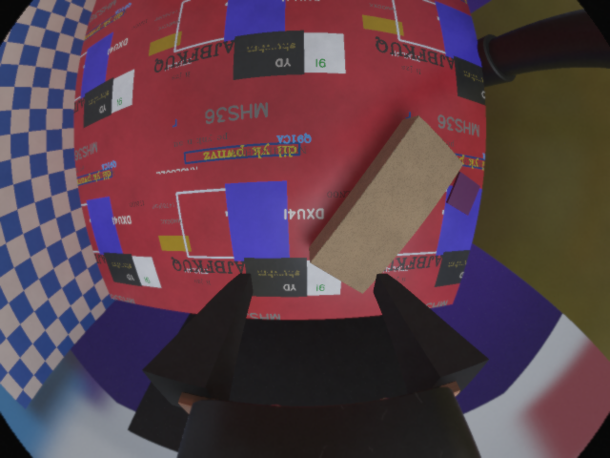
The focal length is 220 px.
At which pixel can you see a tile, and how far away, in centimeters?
(463, 194), 27.8 centimeters

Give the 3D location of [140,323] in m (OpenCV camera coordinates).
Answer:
(-1.468, 0.847, 1.464)

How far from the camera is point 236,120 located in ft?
0.82

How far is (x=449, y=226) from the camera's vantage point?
0.30 metres

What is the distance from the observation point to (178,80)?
22.5cm

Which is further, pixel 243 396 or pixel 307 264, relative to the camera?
pixel 243 396

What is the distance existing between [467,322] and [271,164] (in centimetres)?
212.1

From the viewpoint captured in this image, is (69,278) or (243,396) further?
(243,396)

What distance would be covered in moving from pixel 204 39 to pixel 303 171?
0.24m

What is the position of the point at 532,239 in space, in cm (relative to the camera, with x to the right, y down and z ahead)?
(61.5, 2.7, 37.0)

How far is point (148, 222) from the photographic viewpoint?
29.5 centimetres

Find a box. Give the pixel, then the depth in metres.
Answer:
[386, 205], 0.242 metres

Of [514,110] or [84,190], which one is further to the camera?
[514,110]

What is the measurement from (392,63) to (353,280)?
0.975ft

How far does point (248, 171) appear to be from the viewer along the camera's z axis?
27.3cm

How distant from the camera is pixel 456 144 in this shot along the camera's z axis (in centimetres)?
25.7

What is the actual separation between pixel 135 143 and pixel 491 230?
0.93m

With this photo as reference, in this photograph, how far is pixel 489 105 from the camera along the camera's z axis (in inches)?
18.35

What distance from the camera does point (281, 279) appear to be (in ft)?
1.07
